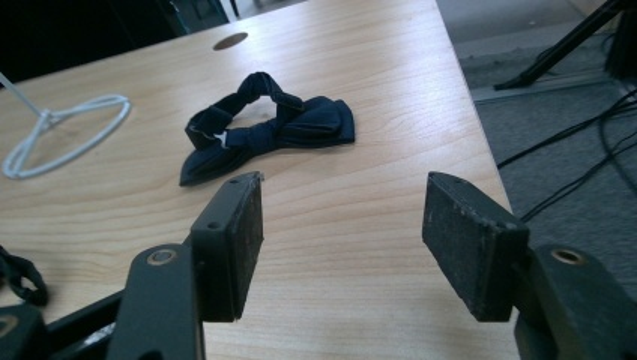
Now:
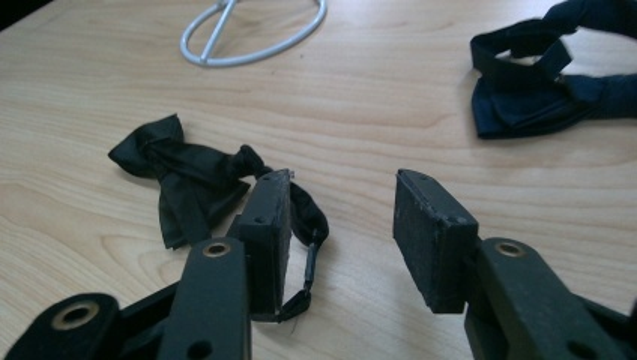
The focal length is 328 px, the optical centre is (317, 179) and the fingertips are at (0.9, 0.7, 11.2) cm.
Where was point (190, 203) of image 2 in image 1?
out of view
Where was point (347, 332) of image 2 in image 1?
out of view
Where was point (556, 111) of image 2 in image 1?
[217, 157]
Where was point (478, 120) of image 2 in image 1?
[182, 175]
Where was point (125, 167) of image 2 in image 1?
out of view
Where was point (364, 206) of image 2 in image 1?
[93, 260]
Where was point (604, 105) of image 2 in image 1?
[252, 145]
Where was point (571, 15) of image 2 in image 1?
[247, 89]
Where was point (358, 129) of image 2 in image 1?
[112, 202]
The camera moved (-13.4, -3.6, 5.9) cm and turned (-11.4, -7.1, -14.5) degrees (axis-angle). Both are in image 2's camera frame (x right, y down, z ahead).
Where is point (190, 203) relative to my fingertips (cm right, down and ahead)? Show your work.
In image 1: out of view, so can't triangulate
Estimated depth ≈ 15.9 cm
Right of the camera = (x - centre x) · depth / focal length = (190 - 317) · 15.9 / 328 = -6.2 cm
Down from the camera = (y - centre y) · depth / focal length = (203 - 179) · 15.9 / 328 = 1.2 cm
Offset = (right, down, depth) - fingertips = (-6.2, 1.2, 15.9) - (0.9, 0.7, 11.2) = (-7.1, 0.5, 4.7) cm
Would the fingertips close on that exact spot? no
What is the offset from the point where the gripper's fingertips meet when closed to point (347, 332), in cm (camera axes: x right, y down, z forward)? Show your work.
In image 1: out of view, so can't triangulate
Estimated depth ≈ 12.0 cm
Right of the camera = (x - centre x) · depth / focal length = (347 - 317) · 12.0 / 328 = 1.1 cm
Down from the camera = (y - centre y) · depth / focal length = (332 - 179) · 12.0 / 328 = 5.6 cm
Offset = (right, down, depth) - fingertips = (1.1, 5.6, 12.0) - (0.9, 0.7, 11.2) = (0.2, 4.9, 0.8) cm
Would the fingertips close on that exact spot? no
